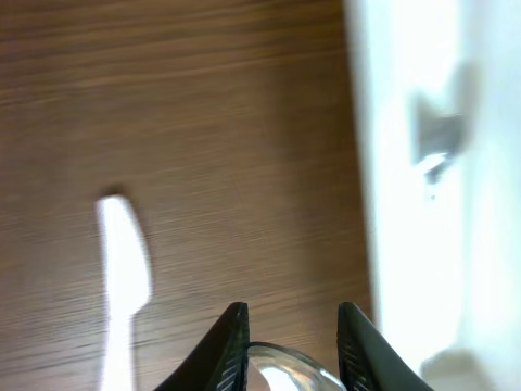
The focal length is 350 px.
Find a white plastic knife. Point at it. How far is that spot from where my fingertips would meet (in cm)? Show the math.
Where the fingertips would meet: at (293, 321), depth ≈ 9.5 cm
White plastic knife: at (126, 256), depth ≈ 20.6 cm
Forward = object depth − fingertip depth = 20.6 − 9.5 = 11.1 cm
Right of the fingertips ≈ -9.9 cm
Down from the fingertips ≈ 0.2 cm
Straight-line distance = √(forward² + right² + down²) = √(11.1² + (-9.9)² + 0.2²) = 14.9 cm
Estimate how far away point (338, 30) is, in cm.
17.1
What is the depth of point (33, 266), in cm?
20.2
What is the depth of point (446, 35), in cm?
17.6
